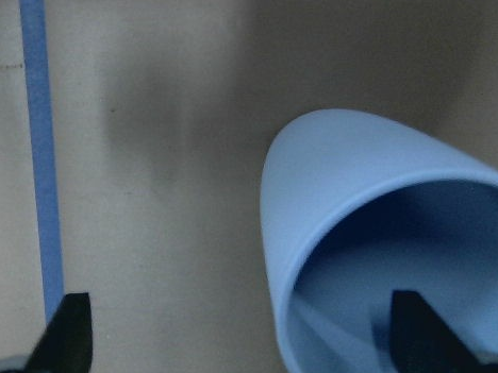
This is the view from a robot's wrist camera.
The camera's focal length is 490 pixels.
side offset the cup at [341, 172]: right 0.025 metres
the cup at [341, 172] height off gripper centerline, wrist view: up 0.046 metres
